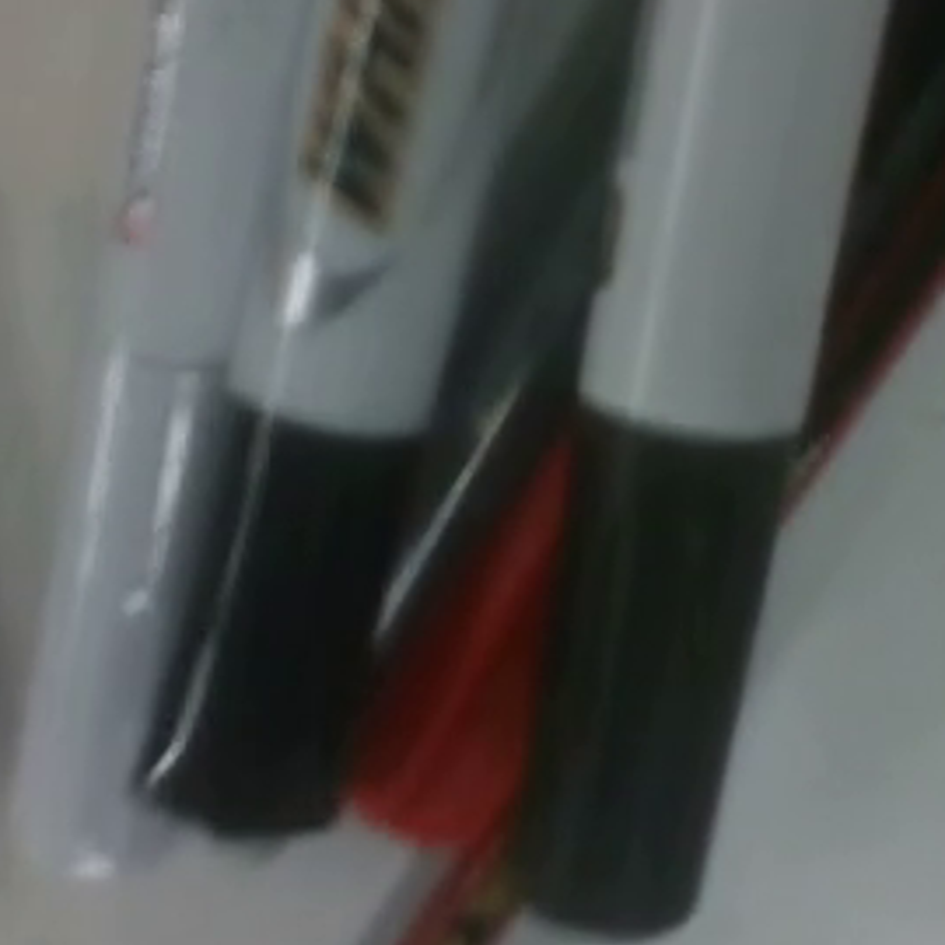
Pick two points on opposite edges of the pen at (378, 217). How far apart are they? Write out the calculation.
True size ≈ 1.4 cm
Opposite edges: (284, 195), (471, 240)
Size in pixels = √((471 − 284)² + (240 − 195)²) = 192 px
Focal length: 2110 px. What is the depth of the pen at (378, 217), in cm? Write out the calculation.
Depth = focal length × true size ÷ size in pixels = 2110 × 1.4 ÷ 192 = 15.4 cm
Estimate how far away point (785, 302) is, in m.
0.14
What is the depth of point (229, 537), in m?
0.16
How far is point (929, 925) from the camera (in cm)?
19.1
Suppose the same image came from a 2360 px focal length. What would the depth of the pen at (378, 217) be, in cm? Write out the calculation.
Depth = focal length × true size ÷ size in pixels = 2360 × 1.4 ÷ 192 = 17.2 cm
